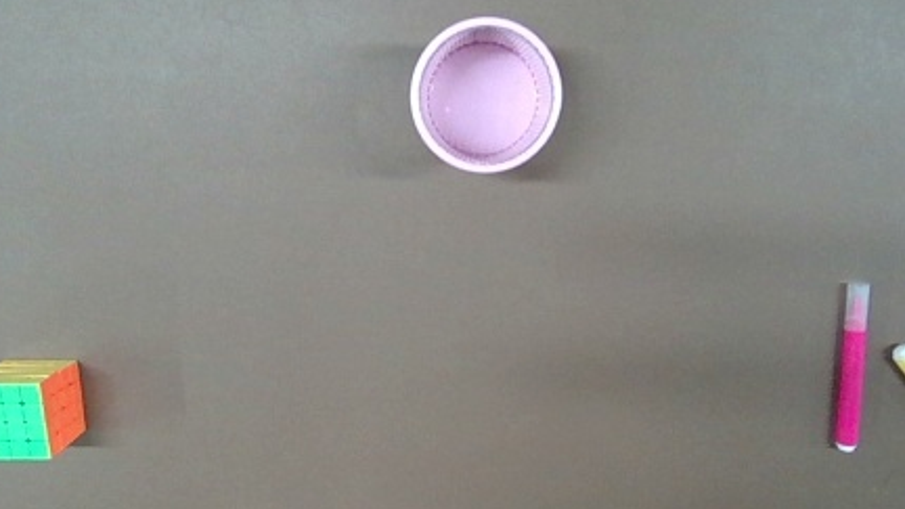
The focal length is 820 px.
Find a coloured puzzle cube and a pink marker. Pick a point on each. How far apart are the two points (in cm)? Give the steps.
Coloured puzzle cube: pixel (26, 405), depth ≈ 58.3 cm
Pink marker: pixel (859, 290), depth ≈ 60.0 cm
Gap across the image ≈ 61.6 cm
Depth gap = 60.0 - 58.3 = 1.7 cm
Total distance = √(gap across the image² + depth gap²) = √(61.6² + 1.7²) = 61.6 cm
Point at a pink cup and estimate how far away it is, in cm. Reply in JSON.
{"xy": [487, 89], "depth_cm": 56.8}
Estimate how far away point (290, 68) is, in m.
0.574
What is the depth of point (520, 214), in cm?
59.6
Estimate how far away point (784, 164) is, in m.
0.582
